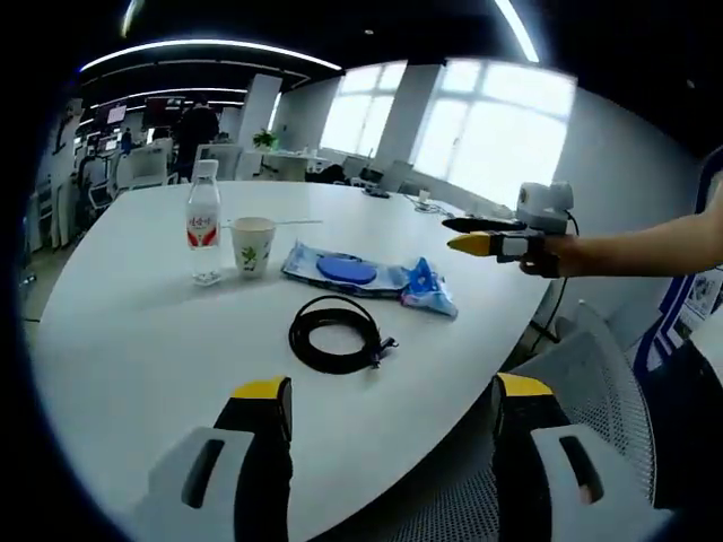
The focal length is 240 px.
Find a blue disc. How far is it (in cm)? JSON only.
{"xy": [342, 270], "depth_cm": 41.4}
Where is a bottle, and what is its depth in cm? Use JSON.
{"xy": [205, 200], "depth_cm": 23.1}
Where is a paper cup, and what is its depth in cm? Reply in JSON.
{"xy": [252, 234], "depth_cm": 29.9}
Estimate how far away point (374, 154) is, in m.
3.138
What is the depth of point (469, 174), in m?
2.335
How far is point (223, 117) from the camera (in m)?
3.704
